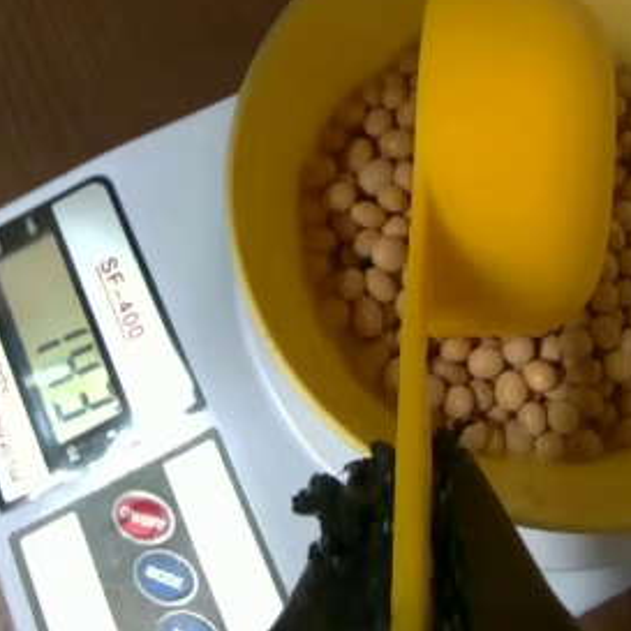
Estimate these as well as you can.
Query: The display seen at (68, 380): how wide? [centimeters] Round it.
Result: 2
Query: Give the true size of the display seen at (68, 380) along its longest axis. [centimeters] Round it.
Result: 5
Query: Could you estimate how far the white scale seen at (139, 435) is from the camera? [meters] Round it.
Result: 0.18
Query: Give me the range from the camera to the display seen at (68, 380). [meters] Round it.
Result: 0.18
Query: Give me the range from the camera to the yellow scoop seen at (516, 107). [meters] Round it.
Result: 0.11
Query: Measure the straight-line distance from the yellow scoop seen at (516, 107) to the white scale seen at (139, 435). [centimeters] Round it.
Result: 12
